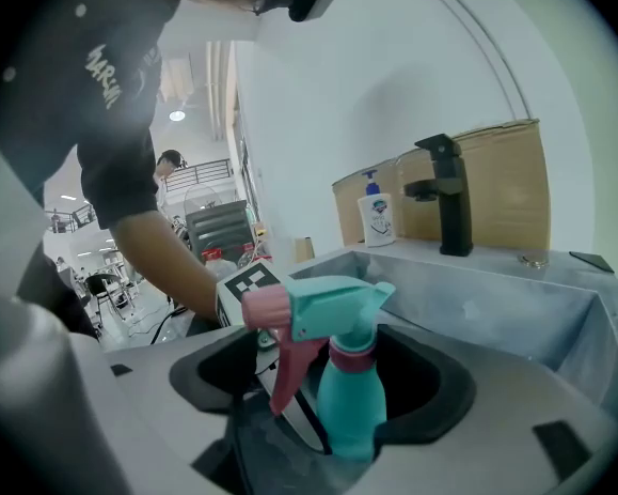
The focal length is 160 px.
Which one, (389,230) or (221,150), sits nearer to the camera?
(389,230)

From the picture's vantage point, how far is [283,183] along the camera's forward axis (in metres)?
1.15

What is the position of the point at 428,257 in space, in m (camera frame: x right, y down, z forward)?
(0.199, 0.016, 0.230)

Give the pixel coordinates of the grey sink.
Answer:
(511, 295)

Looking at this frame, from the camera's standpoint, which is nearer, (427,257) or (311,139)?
(427,257)

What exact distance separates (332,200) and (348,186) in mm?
138

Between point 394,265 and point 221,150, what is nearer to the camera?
point 394,265

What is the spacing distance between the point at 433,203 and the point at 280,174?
3.638 feet

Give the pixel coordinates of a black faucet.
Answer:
(447, 195)

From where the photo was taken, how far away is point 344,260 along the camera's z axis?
36.9cm

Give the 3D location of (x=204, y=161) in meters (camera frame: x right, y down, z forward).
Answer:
(-3.510, -2.836, 4.500)

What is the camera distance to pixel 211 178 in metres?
4.79

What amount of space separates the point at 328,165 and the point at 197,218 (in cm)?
105.6

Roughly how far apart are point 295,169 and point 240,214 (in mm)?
604

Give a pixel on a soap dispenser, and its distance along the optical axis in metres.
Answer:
(379, 216), 0.335 metres

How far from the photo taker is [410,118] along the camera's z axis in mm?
282

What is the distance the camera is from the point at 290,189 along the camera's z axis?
1.06 m

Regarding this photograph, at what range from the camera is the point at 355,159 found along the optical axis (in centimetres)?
48.2

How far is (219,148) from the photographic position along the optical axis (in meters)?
4.68

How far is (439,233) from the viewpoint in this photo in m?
0.29
